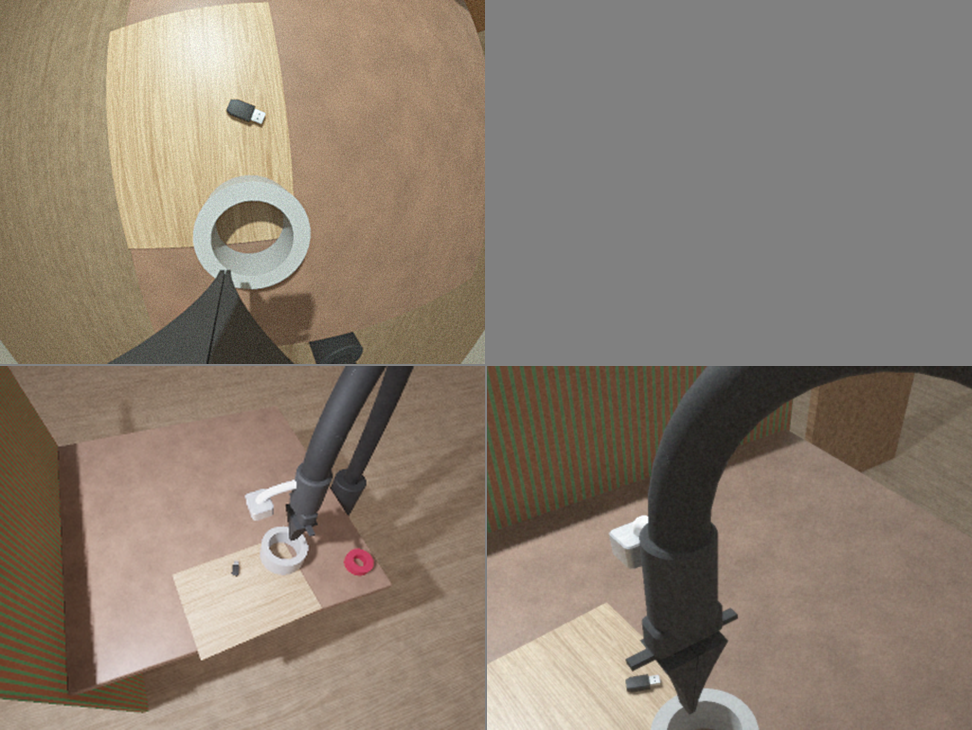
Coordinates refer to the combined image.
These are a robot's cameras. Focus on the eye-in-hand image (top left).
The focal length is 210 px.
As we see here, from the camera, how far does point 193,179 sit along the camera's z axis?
0.227m

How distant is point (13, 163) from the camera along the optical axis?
818mm

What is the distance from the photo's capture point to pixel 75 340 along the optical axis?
3.378 ft

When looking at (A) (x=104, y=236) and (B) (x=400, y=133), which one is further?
(A) (x=104, y=236)

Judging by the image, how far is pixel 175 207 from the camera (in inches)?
9.11

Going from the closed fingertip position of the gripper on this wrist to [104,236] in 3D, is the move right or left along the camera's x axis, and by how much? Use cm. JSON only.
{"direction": "left", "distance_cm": 67.4}

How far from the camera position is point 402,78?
0.214 m

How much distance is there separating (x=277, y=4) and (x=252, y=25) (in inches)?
2.00

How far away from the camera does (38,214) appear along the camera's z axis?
2.852 feet

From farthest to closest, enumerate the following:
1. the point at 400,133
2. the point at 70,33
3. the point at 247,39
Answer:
the point at 70,33
the point at 400,133
the point at 247,39

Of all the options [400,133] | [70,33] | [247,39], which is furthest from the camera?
[70,33]

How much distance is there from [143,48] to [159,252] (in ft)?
0.819

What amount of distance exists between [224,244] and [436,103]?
374 mm

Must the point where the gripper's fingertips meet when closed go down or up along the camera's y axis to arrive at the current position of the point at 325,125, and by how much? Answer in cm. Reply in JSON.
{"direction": "up", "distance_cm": 12.7}

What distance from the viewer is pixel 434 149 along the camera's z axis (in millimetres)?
230

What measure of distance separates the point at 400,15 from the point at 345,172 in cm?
28.2

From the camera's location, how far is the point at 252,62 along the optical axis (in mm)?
210

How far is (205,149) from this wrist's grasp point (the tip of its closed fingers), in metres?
0.138

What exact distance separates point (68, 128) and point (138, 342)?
4.408ft

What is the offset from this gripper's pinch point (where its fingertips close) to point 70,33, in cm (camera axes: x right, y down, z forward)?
(-96.0, -90.1, 59.2)

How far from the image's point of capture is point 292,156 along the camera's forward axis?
0.749 feet

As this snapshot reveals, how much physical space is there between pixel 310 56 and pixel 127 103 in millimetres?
219

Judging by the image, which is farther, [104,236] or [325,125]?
[104,236]

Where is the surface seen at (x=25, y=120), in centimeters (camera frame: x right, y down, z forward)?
(-132.2, -37.2, 78.4)

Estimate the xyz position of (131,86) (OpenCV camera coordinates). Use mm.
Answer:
(-128, -111, 210)

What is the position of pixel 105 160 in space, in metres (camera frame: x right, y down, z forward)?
(-0.624, -0.097, 0.838)

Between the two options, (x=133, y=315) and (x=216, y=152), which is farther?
(x=133, y=315)
